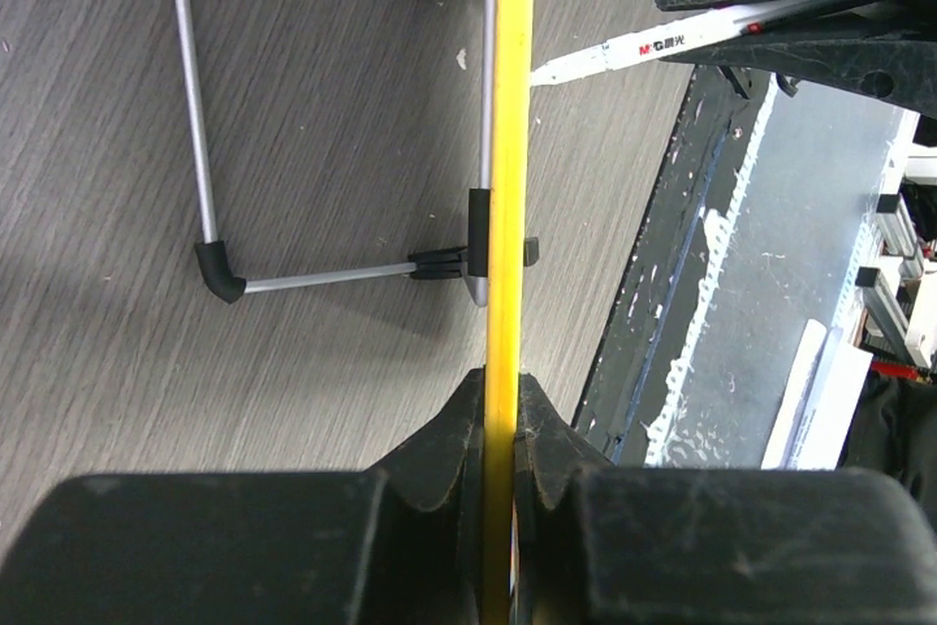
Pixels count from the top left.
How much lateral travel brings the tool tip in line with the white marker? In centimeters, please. 4cm right
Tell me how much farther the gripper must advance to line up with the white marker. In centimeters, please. ~11cm
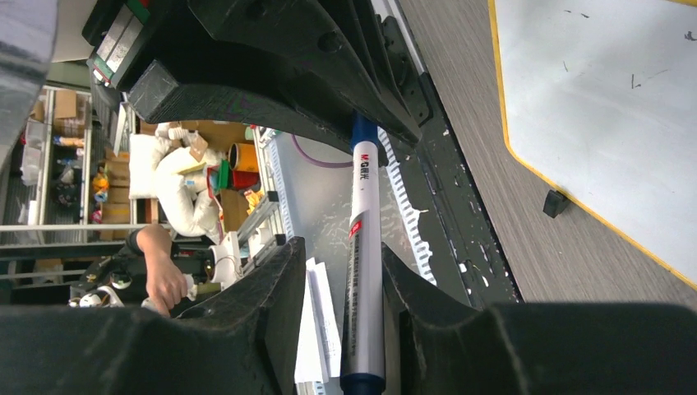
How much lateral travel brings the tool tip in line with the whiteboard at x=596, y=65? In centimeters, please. 15cm right
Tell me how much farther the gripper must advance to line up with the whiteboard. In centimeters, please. ~11cm
